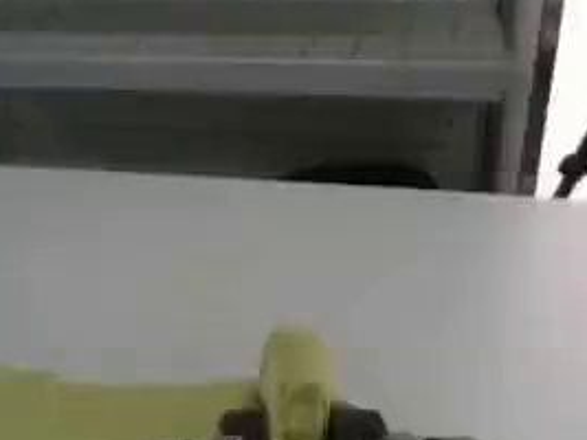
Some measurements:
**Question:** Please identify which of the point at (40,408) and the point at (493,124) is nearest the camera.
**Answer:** the point at (40,408)

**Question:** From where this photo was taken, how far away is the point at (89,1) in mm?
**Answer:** 1187 mm

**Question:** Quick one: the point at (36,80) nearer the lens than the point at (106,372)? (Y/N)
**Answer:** N

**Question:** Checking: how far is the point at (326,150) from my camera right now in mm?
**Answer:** 1222 mm

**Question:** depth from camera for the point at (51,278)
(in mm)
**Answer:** 307 mm

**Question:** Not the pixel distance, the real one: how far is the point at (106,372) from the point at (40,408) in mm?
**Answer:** 25 mm

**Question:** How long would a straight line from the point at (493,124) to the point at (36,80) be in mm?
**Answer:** 674 mm

